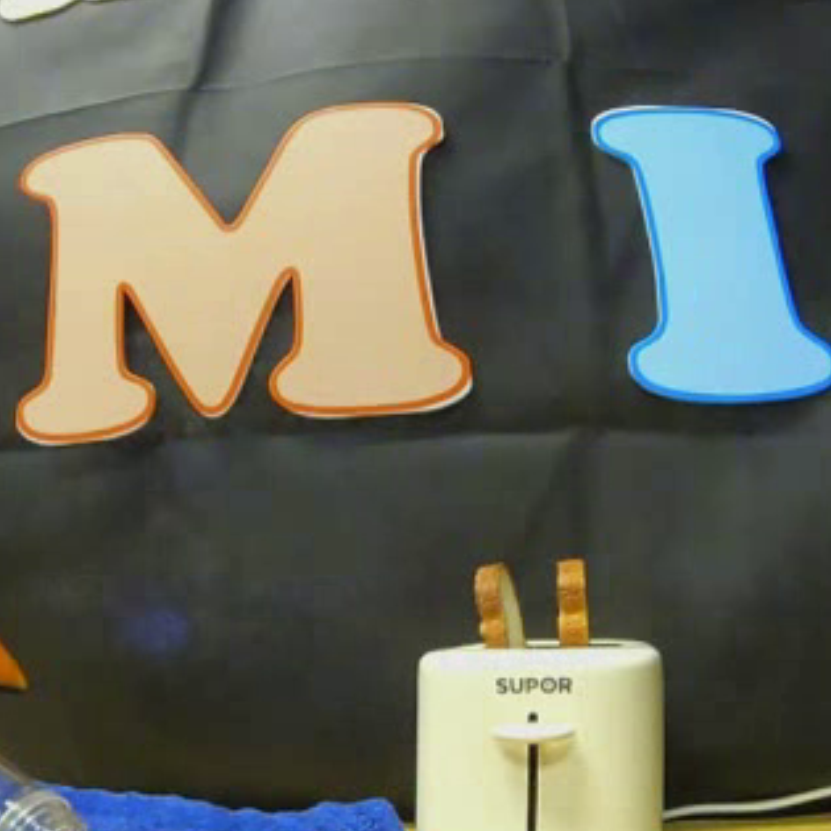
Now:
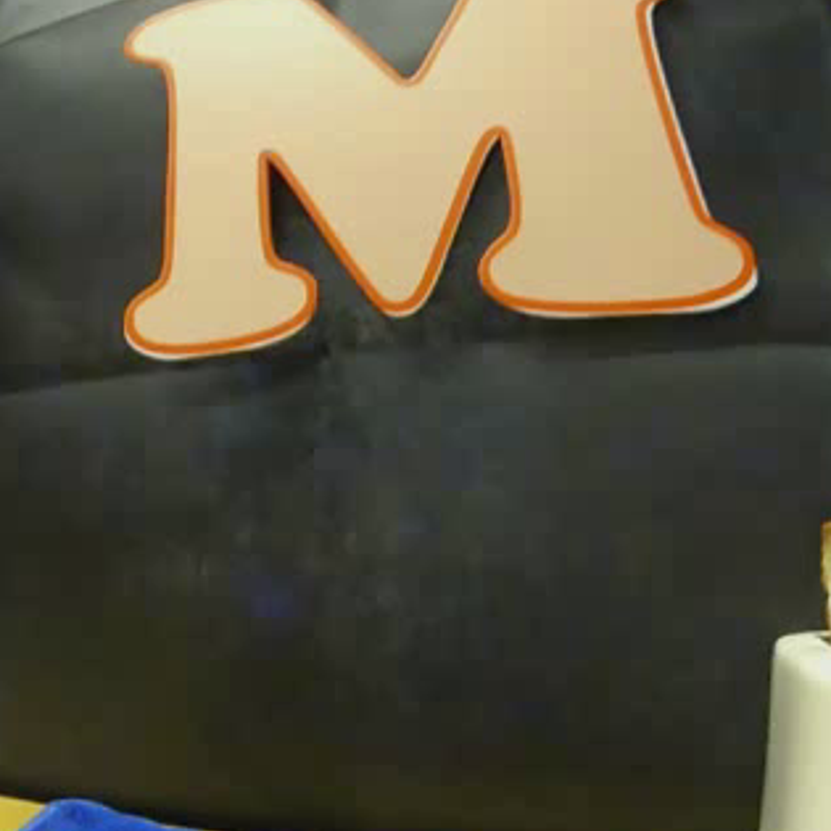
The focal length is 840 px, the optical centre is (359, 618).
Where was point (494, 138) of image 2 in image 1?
[288, 276]
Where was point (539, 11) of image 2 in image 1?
[334, 164]
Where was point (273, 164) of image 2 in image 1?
[126, 294]
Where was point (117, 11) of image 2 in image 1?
[16, 133]
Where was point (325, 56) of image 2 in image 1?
[169, 203]
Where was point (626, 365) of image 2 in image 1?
[370, 452]
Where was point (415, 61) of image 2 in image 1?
[236, 208]
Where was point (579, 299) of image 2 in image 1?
[339, 404]
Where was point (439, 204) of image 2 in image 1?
[244, 330]
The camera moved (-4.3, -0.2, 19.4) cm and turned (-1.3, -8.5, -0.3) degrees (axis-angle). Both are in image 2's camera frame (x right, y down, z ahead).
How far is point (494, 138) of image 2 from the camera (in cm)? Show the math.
In image 1: (288, 276)
Lens distortion: too large to triangulate
Depth ≈ 41.8 cm
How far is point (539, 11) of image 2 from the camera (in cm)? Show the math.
In image 1: (334, 164)
Lens distortion: too large to triangulate
Depth ≈ 39.8 cm
